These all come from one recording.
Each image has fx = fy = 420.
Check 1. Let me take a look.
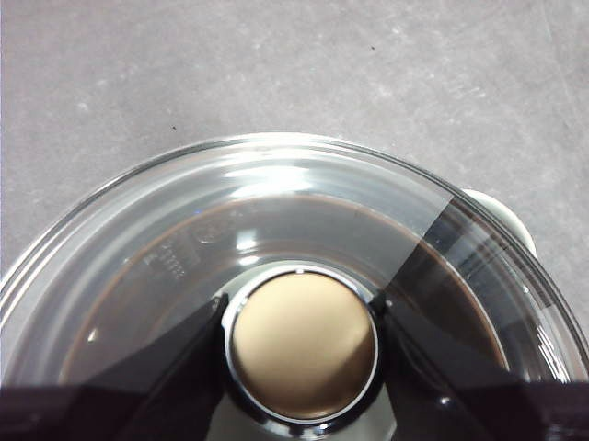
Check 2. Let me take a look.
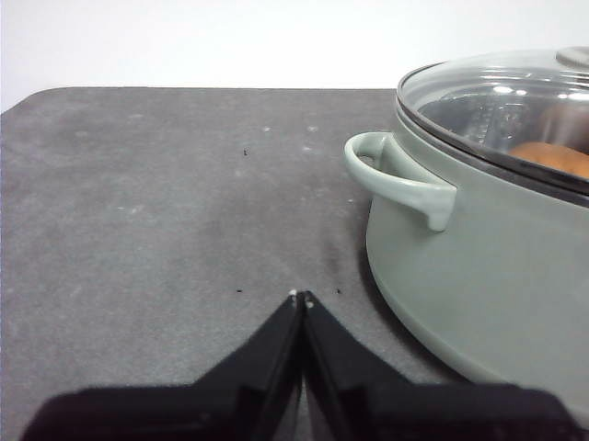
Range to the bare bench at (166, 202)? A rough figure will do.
I'd estimate 408 millimeters.

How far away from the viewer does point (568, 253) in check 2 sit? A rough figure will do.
It's 168 millimeters away.

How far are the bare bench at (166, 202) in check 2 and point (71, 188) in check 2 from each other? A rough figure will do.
I get 104 millimeters.

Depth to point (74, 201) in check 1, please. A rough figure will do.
I'd say 364 millimeters.

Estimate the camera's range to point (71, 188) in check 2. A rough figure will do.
Approximately 426 millimeters.

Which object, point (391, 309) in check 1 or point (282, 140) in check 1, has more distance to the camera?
Point (282, 140) in check 1, it's more distant.

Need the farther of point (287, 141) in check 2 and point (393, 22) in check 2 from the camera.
I'd go with point (393, 22) in check 2.

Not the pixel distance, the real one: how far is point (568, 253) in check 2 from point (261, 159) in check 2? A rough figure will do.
I'd say 373 millimeters.

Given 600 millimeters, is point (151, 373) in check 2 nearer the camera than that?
yes

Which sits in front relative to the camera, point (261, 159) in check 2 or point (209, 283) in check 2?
Point (209, 283) in check 2, it seems.

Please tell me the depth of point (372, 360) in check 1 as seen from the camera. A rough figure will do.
Roughly 108 millimeters from the viewpoint.

